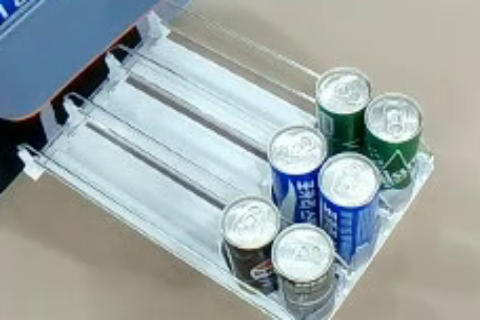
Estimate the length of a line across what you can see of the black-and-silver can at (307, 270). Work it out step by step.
True span ≈ 4.7 cm
Edge pixels: (279, 278), (334, 263)
Apparent span = √((334 − 279)² + (278 − 263)²) = 57 px
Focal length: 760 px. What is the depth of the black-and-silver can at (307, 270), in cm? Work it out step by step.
Depth = focal length × true span ÷ apparent span = 760 × 4.7 ÷ 57 = 62.7 cm
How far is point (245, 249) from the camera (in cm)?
63.7
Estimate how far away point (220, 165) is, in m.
0.804
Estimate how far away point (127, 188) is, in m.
0.806
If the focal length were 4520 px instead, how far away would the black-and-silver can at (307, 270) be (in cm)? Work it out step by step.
Depth = focal length × true span ÷ apparent span = 4520 × 4.7 ÷ 57 = 372.7 cm
